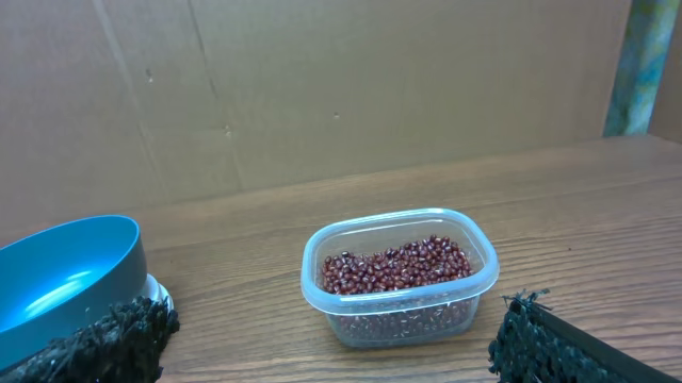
Which way is the bright blue bowl seen at <75, 266> from the gripper, left or right?
left
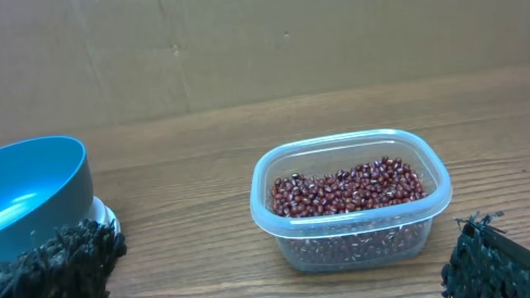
Which way is the bright blue bowl seen at <20, 188> from the gripper, left or right?
left
